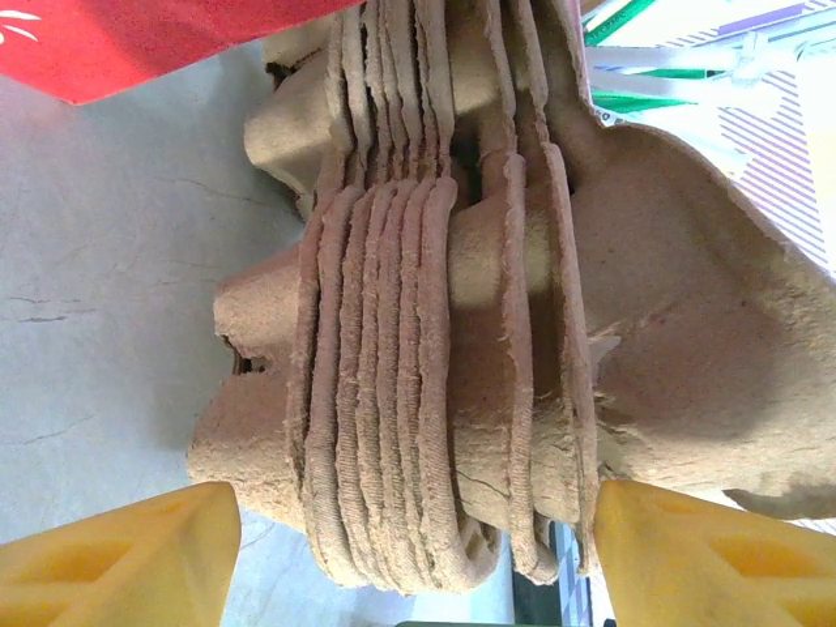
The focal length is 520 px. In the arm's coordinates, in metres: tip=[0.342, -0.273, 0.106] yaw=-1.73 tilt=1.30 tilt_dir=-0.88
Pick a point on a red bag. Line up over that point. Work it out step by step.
Red bag: pixel (80, 51)
Where the gripper would land: (89, 509)
Error right in the picture ~ -0.042 m
Error up in the picture ~ 0.093 m
Picture right, in the arm's axes = (cos(yaw), sin(yaw)) = (cos(-1.73), sin(-1.73)) = (-0.159, -0.987)
Picture up, in the arm's axes = (-sin(yaw), cos(yaw)) = (0.987, -0.159)
Move = error right * picture right + error up * picture up = -0.042 * (-0.159, -0.987) + 0.093 * (0.987, -0.159) = (0.098, 0.027) m
New position = tip + move = (0.342, -0.273) + (0.098, 0.027) = (0.440, -0.246) m
Distance to move = sqrt(0.098**2 + 0.027**2) = 0.102 m
Lined up already (within 0.02 m)? 0.102 >= 0.02, so no
